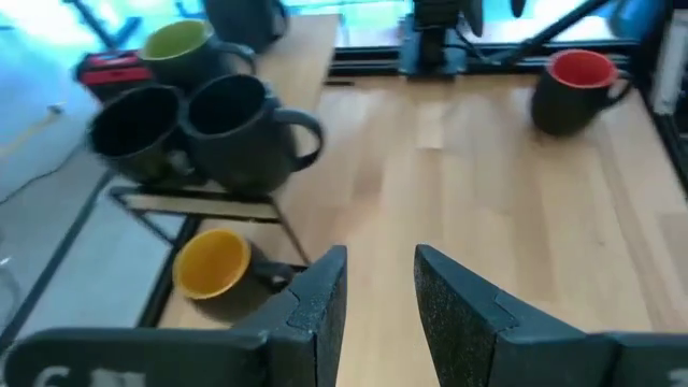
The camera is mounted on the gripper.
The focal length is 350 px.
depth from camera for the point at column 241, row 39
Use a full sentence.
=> Along the camera's viewing axis, the point at column 241, row 39 is 50.9 cm out.
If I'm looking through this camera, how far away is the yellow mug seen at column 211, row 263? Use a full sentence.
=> The camera sees the yellow mug seen at column 211, row 263 at a depth of 43.8 cm.
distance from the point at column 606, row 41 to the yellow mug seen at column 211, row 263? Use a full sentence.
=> The distance of the point at column 606, row 41 from the yellow mug seen at column 211, row 263 is about 79.8 cm.
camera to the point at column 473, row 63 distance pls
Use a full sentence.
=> The camera sees the point at column 473, row 63 at a depth of 66.3 cm.
